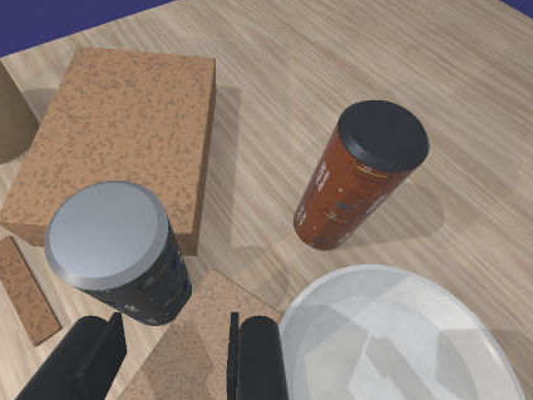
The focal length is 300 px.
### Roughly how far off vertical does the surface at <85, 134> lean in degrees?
90

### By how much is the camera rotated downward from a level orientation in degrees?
60

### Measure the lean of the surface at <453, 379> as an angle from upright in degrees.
90

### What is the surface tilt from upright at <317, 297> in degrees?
49

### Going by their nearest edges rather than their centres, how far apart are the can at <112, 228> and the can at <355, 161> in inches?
4.0

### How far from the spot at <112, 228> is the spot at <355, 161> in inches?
5.1

